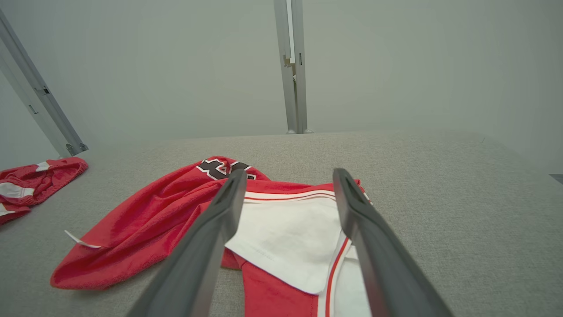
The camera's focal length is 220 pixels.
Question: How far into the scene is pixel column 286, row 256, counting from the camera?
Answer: 21.4 cm

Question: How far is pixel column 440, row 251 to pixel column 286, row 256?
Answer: 16.6 cm

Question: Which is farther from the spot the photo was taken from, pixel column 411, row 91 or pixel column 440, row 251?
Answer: pixel column 411, row 91

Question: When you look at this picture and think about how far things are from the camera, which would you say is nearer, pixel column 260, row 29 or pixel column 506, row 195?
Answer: pixel column 506, row 195

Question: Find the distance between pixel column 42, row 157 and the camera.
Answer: 77.8 cm

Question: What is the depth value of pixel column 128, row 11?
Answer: 66.1 cm

